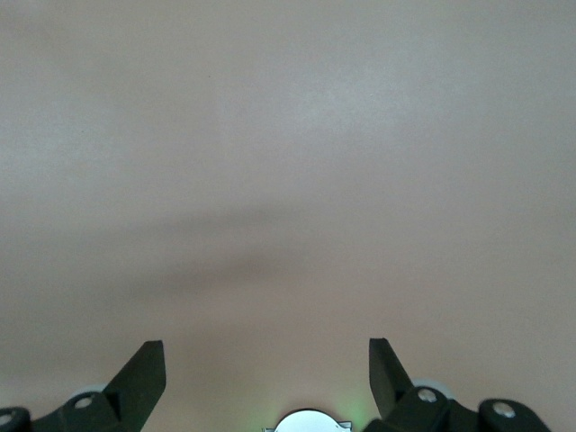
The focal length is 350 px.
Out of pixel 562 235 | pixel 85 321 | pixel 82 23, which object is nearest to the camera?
pixel 82 23

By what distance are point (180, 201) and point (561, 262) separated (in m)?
0.72

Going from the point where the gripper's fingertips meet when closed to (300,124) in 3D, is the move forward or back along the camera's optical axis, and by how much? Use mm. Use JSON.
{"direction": "forward", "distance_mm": 447}

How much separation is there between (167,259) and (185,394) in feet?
0.96

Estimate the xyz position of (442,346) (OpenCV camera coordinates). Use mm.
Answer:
(305, 260, 693)

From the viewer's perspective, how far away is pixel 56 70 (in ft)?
1.95

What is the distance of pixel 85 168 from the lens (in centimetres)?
62.9

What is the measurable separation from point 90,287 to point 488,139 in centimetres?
79.2

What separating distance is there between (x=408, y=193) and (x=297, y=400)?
18.86 inches

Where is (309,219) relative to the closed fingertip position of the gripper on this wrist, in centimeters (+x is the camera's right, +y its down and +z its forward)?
(4.6, -5.7, 48.3)

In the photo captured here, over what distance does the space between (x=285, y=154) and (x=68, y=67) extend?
401 millimetres

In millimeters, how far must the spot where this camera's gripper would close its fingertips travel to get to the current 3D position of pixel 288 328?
549

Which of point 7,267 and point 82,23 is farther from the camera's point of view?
point 7,267

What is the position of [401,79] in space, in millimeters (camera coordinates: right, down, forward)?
(191, -236, 594)

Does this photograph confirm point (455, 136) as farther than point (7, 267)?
No

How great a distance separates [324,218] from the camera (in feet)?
2.12

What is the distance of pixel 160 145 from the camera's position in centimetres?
62.0

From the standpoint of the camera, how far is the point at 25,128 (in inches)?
24.18

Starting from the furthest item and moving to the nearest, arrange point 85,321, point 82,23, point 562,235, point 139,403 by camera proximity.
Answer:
point 85,321, point 562,235, point 82,23, point 139,403

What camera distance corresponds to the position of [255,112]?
608 millimetres

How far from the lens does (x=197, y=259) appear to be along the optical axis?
663mm

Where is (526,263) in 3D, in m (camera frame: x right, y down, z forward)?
(0.448, 0.087, 0.655)

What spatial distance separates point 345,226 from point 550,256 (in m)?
0.39

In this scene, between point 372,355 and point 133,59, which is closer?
point 372,355

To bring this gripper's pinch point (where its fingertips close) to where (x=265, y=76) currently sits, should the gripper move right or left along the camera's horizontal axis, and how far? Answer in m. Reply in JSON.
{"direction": "left", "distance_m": 0.032}

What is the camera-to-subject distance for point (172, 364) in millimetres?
705

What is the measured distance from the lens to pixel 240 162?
2.053ft
